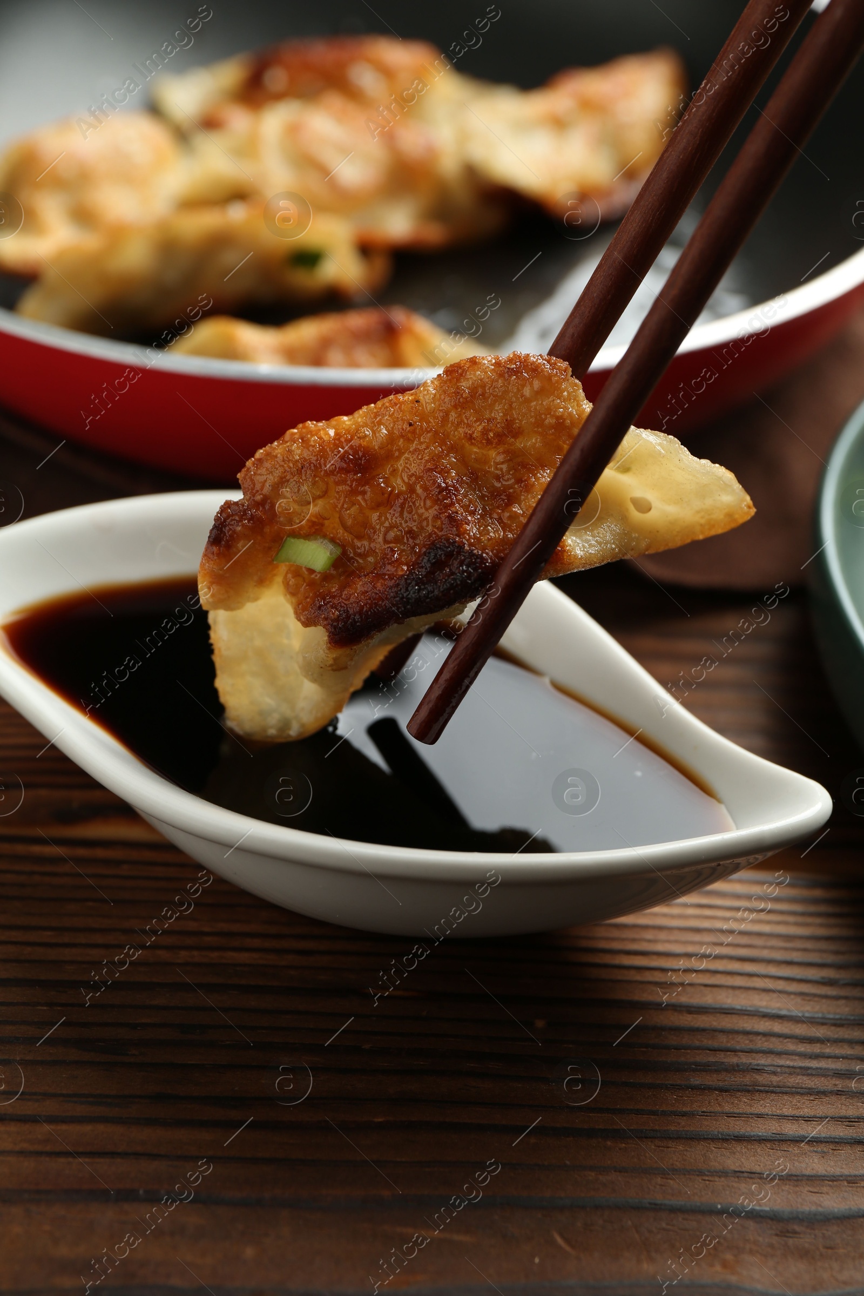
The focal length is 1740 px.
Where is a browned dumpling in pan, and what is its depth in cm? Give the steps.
Location: (332, 340)
Edge pixels: (179, 340), (482, 350)
Span in the image = sqrt((482 - 179)^2 + (350 - 340)^2) = 303 px
Real span ≈ 7.0 cm
Distance from the camera = focal length * real span / span in the image = 1740 * 7.0 / 303 = 40.2 cm
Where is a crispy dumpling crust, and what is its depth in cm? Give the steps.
Location: (446, 498)
Edge pixels: (209, 541), (726, 471)
Span in the image = sqrt((726 - 209)^2 + (541 - 471)^2) = 522 px
Real span ≈ 8.0 cm
Distance from the camera = focal length * real span / span in the image = 1740 * 8.0 / 522 = 26.7 cm
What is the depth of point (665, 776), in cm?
29.3
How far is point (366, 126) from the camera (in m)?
0.485
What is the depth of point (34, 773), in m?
0.318
